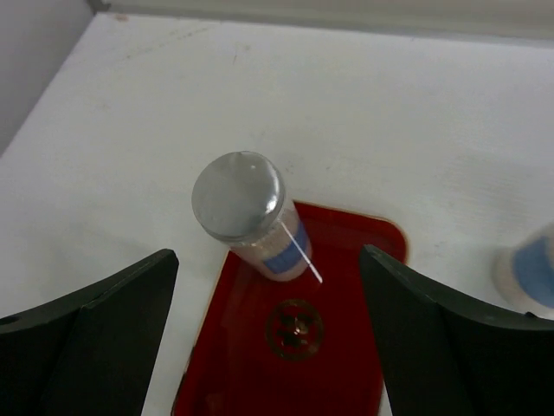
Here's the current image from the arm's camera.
(1) The point at (266, 15) and the point at (486, 61): which one is nearer to the camera?
Solution: The point at (486, 61).
(2) The point at (409, 61) and the point at (160, 369): which one is nearer to the camera?
Solution: The point at (160, 369).
(3) The point at (229, 204) and the point at (490, 88): which one is nearer to the camera?
Solution: The point at (229, 204).
(4) Checking: how far is the point at (328, 212) from my camera right now?
Solution: 34.3cm.
(5) How far would I have to move to get from the point at (266, 15) to the point at (486, 61) in a straight line?
Solution: 29.5cm.
(6) what's the real distance the point at (409, 61) to the point at (490, 88)
Solution: 9.4cm.
